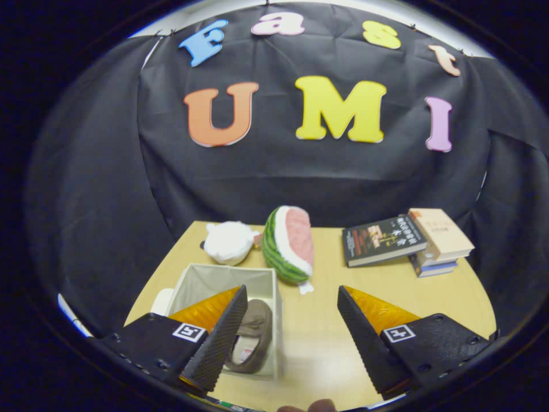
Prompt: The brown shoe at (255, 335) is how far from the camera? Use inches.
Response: Approximately 11.7 in

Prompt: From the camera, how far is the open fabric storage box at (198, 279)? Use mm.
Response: Approximately 378 mm

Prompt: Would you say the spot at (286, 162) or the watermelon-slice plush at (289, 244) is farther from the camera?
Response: The spot at (286, 162)

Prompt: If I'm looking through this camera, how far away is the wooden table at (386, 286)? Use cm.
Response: Approximately 40.5 cm

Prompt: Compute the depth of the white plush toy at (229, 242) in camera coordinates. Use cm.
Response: Approximately 52.4 cm

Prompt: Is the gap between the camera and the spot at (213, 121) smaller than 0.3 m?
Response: No

